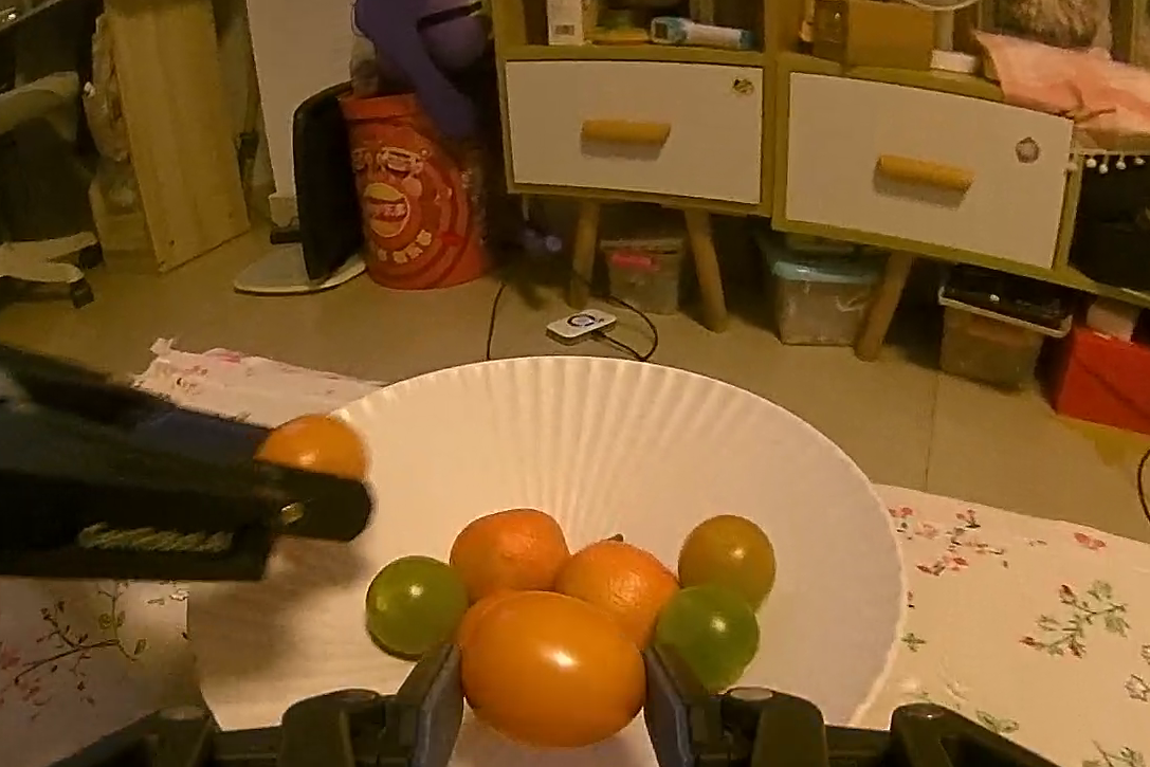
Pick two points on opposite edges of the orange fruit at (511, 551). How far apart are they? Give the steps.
True span ≈ 3.6 cm
Edge pixels: (450, 562), (566, 543)
Span in pixels = sqrt((566 - 450)^2 + (562 - 543)^2) = 118 px
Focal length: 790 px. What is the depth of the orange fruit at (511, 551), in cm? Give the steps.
Depth = focal length * true span / span in pixels = 790 * 3.6 / 118 = 24.1 cm
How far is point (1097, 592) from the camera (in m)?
0.237
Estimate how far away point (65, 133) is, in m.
1.491
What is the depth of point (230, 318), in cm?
131.5
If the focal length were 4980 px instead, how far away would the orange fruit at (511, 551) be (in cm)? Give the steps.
Depth = focal length * true span / span in pixels = 4980 * 3.6 / 118 = 151.9 cm
